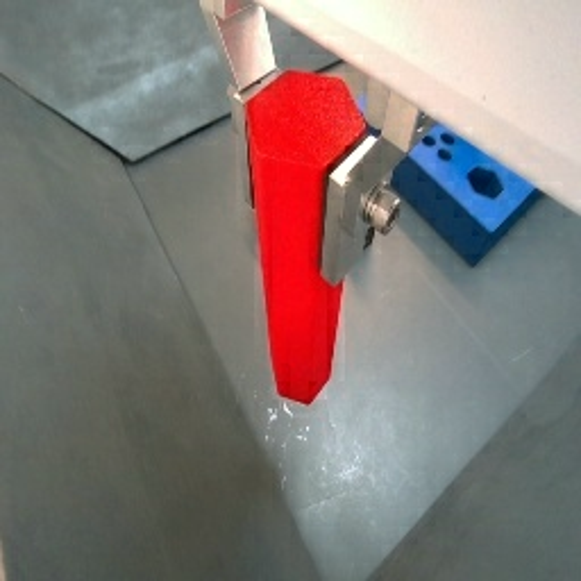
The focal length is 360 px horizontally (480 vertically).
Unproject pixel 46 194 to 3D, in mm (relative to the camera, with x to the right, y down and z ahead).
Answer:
(-241, -73, 356)

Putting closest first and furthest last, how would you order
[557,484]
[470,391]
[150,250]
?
1. [557,484]
2. [470,391]
3. [150,250]

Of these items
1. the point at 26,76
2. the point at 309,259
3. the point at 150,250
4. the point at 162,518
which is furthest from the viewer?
the point at 26,76

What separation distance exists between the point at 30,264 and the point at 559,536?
42.9cm

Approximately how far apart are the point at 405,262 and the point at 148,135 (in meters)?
0.383

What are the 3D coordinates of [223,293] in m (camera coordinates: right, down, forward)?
(-0.071, 0.003, 0.417)

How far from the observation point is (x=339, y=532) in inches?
12.19

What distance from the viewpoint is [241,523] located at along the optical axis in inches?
10.58

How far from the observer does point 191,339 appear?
0.361m

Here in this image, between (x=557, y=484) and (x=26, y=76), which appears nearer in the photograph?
(x=557, y=484)

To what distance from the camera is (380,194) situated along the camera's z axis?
0.355ft

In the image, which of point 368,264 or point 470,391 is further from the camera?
point 368,264

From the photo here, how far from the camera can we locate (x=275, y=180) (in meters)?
0.111

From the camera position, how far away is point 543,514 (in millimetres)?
261

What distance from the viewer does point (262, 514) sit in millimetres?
286

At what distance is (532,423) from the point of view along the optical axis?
0.329 m

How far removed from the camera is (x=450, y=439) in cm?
34.4

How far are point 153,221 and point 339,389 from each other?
289mm

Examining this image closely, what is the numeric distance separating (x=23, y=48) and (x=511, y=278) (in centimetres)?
65.4

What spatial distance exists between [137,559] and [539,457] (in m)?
0.318

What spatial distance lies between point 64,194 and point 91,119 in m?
0.152

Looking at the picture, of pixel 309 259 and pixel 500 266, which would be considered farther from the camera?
pixel 500 266

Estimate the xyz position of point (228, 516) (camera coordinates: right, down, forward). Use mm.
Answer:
(-42, 128, 265)
